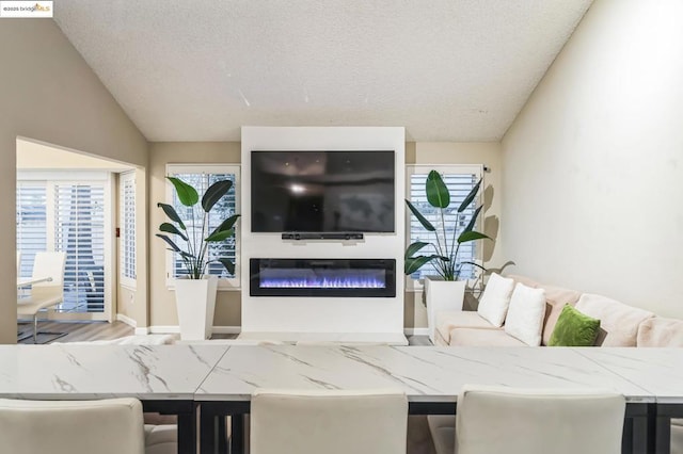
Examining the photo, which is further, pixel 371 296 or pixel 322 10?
pixel 371 296

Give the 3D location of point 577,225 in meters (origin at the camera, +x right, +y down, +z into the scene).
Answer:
(2.03, -0.01, 3.39)

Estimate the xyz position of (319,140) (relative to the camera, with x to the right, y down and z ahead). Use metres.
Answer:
(-0.26, -1.02, 4.62)

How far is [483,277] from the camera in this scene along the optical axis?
197 inches

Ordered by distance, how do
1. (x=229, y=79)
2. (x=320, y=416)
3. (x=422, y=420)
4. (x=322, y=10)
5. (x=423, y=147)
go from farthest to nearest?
(x=423, y=147) → (x=229, y=79) → (x=322, y=10) → (x=422, y=420) → (x=320, y=416)

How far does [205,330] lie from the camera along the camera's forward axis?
180 inches

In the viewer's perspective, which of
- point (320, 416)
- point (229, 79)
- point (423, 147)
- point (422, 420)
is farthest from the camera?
point (423, 147)

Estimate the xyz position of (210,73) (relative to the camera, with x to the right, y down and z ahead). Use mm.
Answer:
(-1301, -1534, 3928)

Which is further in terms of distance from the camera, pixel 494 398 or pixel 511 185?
pixel 511 185

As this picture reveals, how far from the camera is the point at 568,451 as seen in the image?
1.04m

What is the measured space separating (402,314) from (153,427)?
11.7ft

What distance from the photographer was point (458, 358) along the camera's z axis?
1.43 metres

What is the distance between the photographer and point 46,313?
17.9ft

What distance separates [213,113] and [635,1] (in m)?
3.91

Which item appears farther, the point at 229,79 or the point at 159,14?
the point at 229,79

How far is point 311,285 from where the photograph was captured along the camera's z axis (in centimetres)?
468

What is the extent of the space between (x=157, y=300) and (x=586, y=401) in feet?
16.4

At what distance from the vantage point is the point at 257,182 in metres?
4.57

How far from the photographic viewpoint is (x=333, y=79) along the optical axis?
4.02 meters

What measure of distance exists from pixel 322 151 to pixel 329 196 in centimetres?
53

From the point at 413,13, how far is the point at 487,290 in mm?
2723

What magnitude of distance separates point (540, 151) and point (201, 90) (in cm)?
357

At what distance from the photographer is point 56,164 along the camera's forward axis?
5.12 metres
